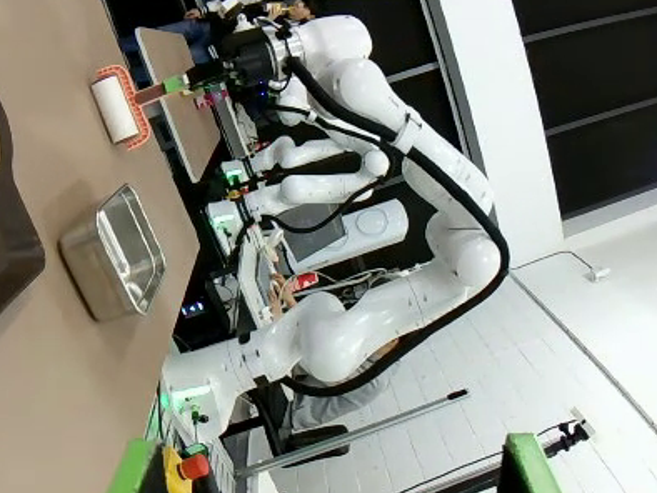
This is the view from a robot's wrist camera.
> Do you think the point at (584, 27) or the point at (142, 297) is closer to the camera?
The point at (142, 297)
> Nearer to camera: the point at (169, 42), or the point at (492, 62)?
The point at (169, 42)
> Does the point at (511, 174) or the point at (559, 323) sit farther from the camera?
The point at (511, 174)
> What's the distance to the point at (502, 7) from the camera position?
15.5 feet
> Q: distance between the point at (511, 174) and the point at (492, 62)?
3.3 feet
